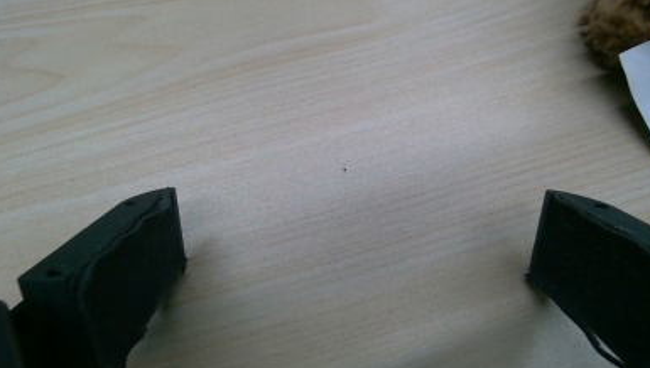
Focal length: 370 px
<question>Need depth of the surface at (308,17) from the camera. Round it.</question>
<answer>14 centimetres</answer>
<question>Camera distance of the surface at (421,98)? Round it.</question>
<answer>12 centimetres</answer>
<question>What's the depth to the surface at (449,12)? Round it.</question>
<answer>14 centimetres</answer>
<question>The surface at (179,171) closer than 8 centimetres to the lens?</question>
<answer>no</answer>
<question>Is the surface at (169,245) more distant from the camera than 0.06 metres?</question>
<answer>yes</answer>
